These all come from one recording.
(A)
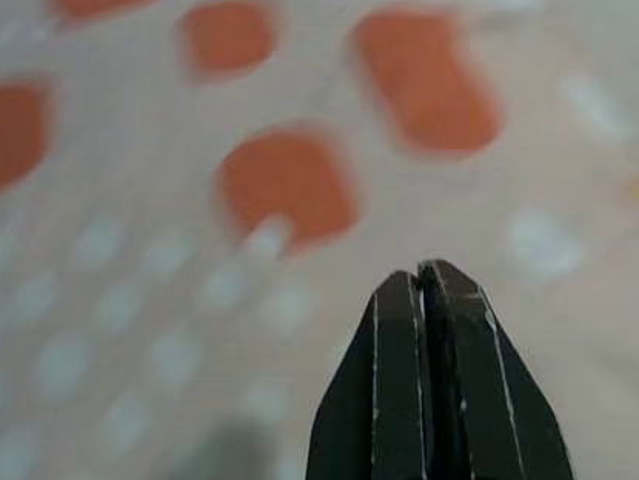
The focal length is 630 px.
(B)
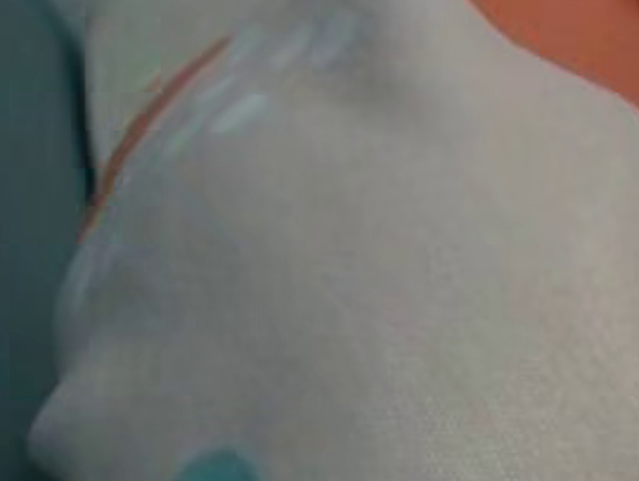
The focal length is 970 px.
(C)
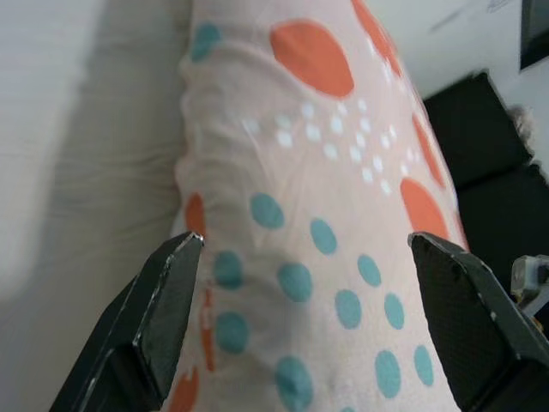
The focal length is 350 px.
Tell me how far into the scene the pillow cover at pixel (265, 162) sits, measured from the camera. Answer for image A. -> 197 mm
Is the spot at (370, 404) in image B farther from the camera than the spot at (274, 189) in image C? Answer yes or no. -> no
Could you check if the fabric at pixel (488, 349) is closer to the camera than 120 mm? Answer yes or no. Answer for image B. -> yes
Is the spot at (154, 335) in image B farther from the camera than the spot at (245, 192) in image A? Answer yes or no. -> no
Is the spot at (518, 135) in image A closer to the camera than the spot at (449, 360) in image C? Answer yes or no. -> no
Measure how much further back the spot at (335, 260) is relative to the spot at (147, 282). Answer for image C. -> 93 mm
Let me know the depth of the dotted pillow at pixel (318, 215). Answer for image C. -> 179 mm
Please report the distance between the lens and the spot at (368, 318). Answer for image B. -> 73 mm
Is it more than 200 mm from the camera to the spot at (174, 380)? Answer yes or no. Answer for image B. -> no
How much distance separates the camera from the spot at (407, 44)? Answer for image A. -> 220 mm
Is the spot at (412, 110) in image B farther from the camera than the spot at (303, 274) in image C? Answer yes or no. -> no
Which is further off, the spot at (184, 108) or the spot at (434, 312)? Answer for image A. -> the spot at (184, 108)
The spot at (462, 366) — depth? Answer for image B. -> 70 mm
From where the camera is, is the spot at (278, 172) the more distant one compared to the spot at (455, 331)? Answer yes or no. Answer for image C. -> yes
